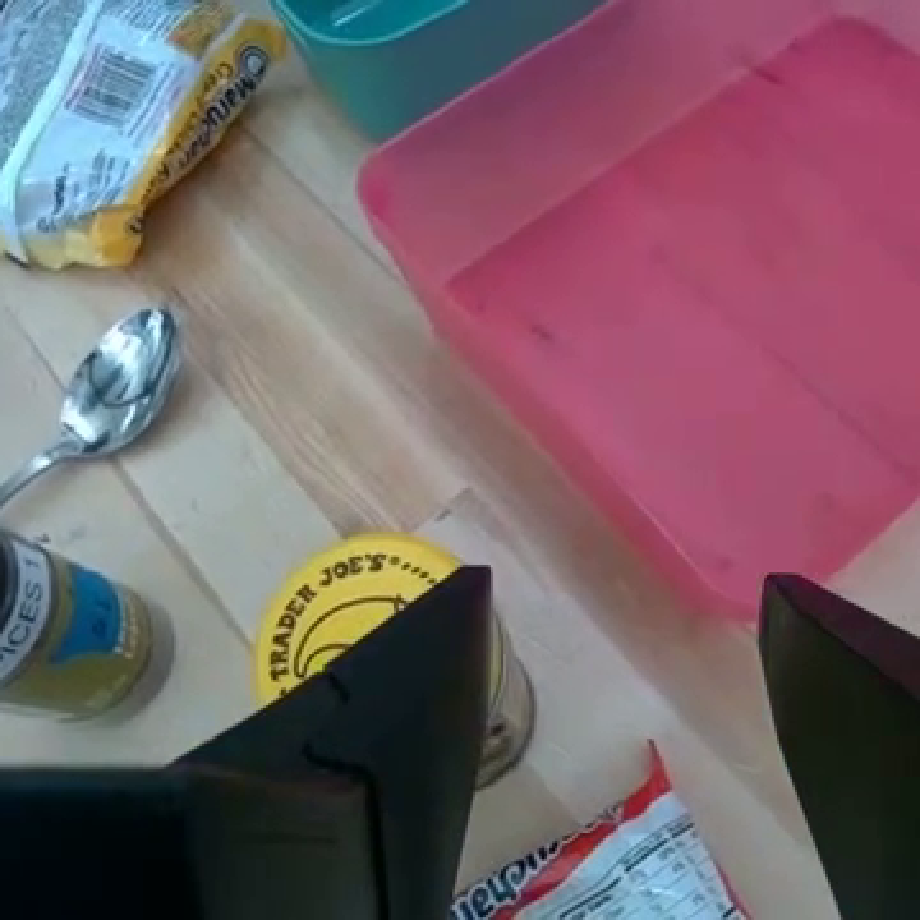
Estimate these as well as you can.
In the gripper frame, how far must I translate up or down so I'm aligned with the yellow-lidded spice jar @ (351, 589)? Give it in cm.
down by 2.5 cm

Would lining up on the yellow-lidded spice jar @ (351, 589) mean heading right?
nope

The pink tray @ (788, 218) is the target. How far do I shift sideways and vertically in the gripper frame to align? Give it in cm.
right by 8.0 cm, up by 3.2 cm

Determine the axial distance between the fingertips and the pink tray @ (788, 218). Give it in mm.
240 mm

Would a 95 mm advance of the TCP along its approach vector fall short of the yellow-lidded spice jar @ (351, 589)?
nope

